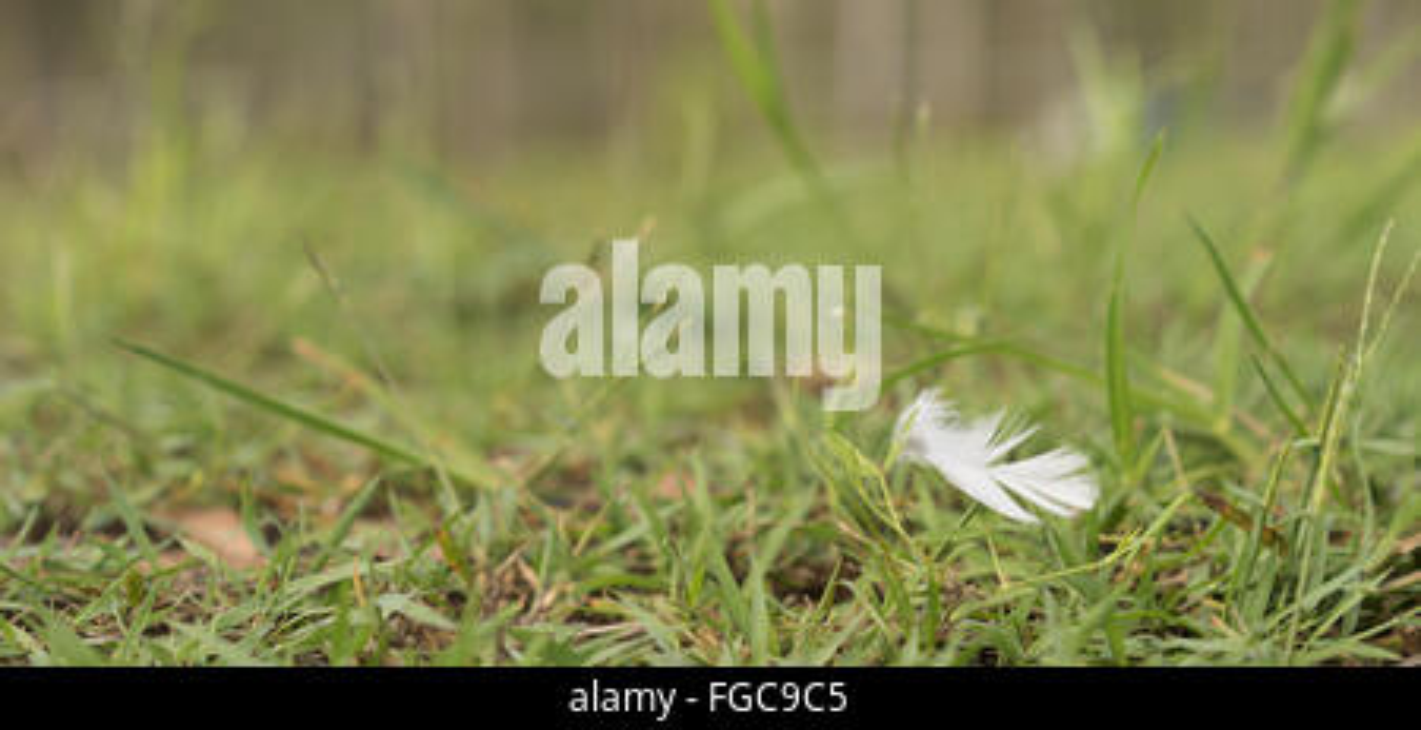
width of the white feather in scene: 2 cm
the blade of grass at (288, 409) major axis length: 9 cm
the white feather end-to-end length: 4 cm
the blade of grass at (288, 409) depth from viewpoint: 33 cm
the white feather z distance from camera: 32 cm
